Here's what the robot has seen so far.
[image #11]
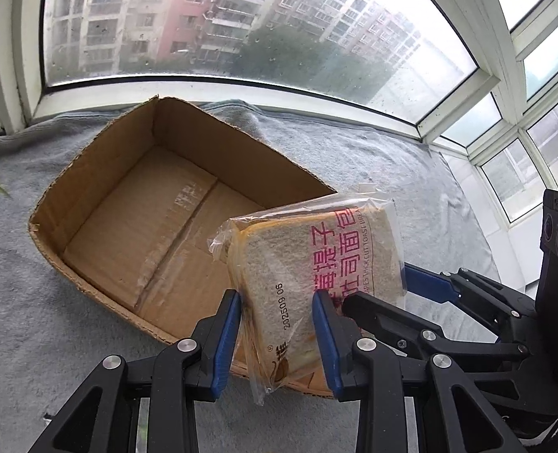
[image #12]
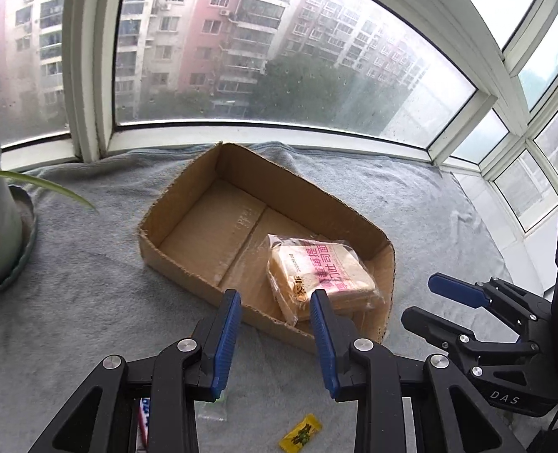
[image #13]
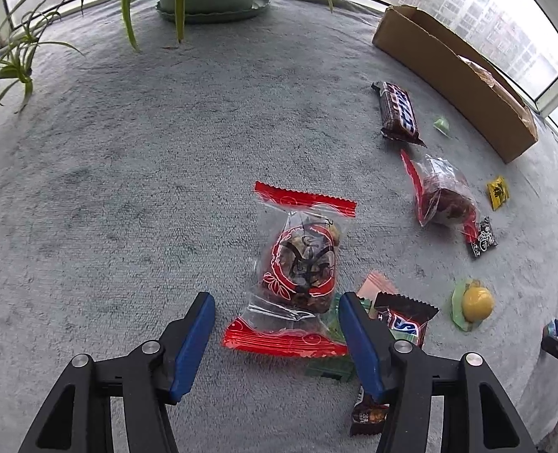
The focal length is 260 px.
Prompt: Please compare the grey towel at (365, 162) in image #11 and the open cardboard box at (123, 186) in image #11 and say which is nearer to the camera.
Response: The open cardboard box, I think.

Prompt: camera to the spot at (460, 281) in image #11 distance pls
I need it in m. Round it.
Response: Around 0.14 metres.

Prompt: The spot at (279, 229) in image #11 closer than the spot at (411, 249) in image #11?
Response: Yes

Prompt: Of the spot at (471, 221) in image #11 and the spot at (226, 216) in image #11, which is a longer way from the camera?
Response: The spot at (471, 221) in image #11, I'd say.

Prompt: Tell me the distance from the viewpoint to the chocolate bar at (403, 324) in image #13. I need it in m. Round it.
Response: Depth: 0.12 metres.

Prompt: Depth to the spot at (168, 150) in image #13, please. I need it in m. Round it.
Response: 0.15 metres, roughly.

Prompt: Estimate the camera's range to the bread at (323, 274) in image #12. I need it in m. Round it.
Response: I'd say 0.25 metres.

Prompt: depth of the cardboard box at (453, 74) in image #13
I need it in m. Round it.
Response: Maybe 0.21 metres.

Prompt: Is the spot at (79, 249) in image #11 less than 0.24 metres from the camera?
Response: Yes

